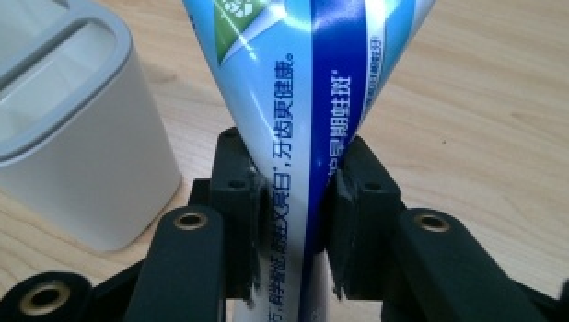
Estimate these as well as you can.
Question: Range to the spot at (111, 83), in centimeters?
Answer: 14.1

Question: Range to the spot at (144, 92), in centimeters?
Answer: 16.6

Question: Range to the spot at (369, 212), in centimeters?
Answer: 7.8

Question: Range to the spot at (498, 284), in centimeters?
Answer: 6.1

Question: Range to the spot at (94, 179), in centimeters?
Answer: 16.4

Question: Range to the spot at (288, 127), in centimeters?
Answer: 8.2

